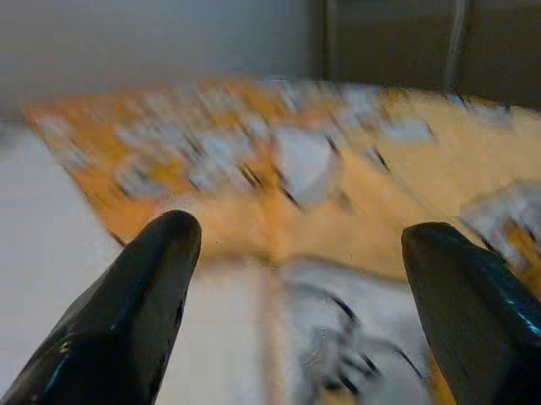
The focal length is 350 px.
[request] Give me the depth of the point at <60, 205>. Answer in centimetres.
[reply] 55.6 cm
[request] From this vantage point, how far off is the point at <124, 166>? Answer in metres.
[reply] 0.640 m
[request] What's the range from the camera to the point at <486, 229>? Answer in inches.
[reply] 16.6 in
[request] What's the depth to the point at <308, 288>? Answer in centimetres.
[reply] 31.4 cm
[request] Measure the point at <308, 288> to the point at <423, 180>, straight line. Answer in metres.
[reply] 0.274 m
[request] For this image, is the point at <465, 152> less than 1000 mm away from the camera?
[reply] yes
